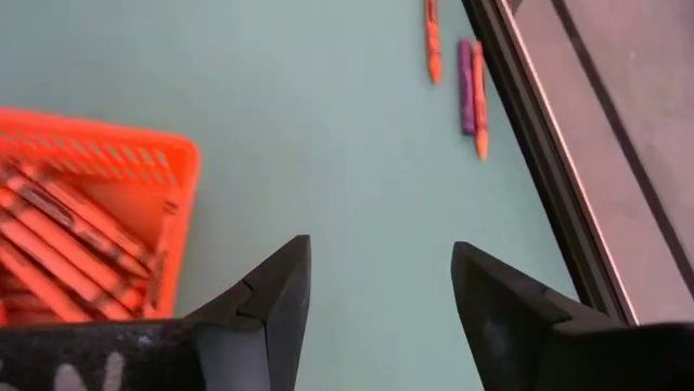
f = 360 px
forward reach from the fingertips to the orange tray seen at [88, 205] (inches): 2.6
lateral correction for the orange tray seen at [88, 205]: left
